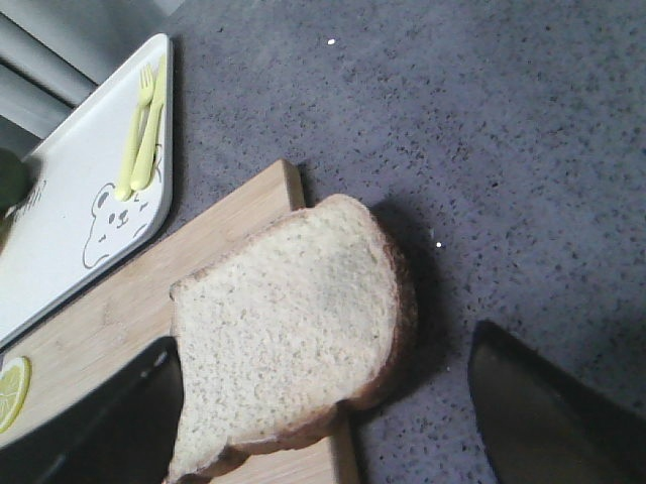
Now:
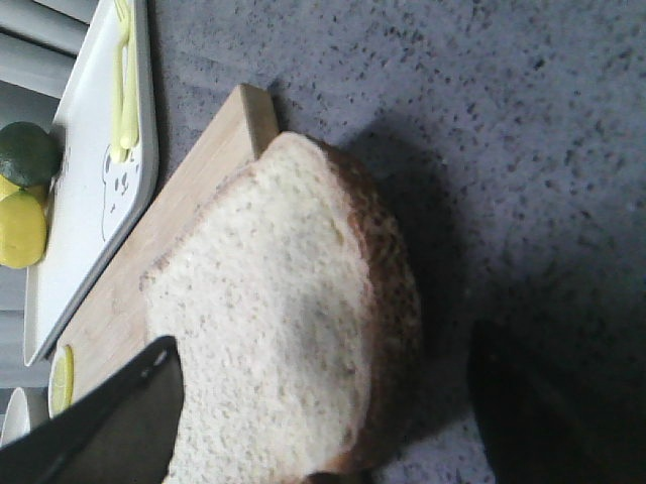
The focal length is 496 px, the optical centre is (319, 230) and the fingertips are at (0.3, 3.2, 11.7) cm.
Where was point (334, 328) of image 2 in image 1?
[366, 311]
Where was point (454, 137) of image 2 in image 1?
[440, 217]
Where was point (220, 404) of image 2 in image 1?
[257, 369]
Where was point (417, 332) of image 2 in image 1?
[416, 319]
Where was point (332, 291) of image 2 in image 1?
[366, 290]
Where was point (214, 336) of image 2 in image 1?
[255, 323]
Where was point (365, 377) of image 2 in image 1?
[388, 337]
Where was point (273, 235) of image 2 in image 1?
[319, 256]
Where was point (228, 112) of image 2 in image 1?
[268, 175]
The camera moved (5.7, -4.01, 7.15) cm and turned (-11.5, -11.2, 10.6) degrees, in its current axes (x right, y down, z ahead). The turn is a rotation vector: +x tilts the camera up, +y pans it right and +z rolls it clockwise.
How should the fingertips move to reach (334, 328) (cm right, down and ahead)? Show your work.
Match in image 1: (366, 311)
Lens distortion: small
With the camera's turn undone = (366, 311) rotated by (11.5, 11.2, -10.6) degrees = (471, 193)
Parallax in x = 471 - 334 = 137 px
Pixels from centre = 471 - 319 = 152 px
Depth = (focal length · move right - pixels from centre · move ahead) / parallax = (496 · 5.7 - 152 · 7.15) / 137 = (2827.2 - 1086.8) / 137 = 1740.4 / 137 = 12.7 cm
Right of the camera = (x - centre x) · depth / focal length = (334 - 319) · 12.7 / 496 = 0.4 cm
Down from the camera = (y - centre y) · depth / focal length = (328 - 230) · 12.7 / 496 = 2.5 cm
From the fingertips = (right, down, depth) - fingertips = (0.4, 2.5, 12.7) - (0.3, 3.2, 11.7) = (0.1, -0.7, 1.0) cm
Between the fingers? maybe
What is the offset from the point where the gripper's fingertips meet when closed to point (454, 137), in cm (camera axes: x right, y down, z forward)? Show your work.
Match in image 1: (440, 217)
Lens distortion: small
With the camera's turn undone = (440, 217) rotated by (11.5, 11.2, -10.6) degrees = (540, 77)
Parallax in x = 540 - 454 = 86 px
Pixels from centre = 540 - 319 = 221 px
Depth = (focal length · move right - pixels from centre · move ahead) / parallax = (496 · 5.7 - 221 · 7.15) / 86 = (2827.2 - 1580.15) / 86 = 1247.05 / 86 = 14.5 cm
Right of the camera = (x - centre x) · depth / focal length = (454 - 319) · 14.5 / 496 = 3.9 cm
Down from the camera = (y - centre y) · depth / focal length = (137 - 230) · 14.5 / 496 = -2.7 cm
From the fingertips = (right, down, depth) - fingertips = (3.9, -2.7, 14.5) - (0.3, 3.2, 11.7) = (3.6, -5.9, 2.8) cm
Between the fingers? no
